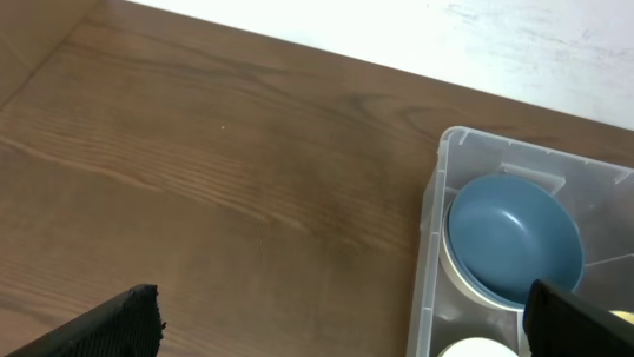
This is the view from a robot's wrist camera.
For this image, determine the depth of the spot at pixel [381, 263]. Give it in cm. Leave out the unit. 52.9
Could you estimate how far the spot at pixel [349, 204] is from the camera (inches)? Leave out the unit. 22.4
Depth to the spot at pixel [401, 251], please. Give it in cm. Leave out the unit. 53.8
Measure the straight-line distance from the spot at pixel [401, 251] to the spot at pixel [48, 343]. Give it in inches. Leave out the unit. 19.8
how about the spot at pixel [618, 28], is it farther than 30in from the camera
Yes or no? No
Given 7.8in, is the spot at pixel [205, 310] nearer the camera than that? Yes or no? No
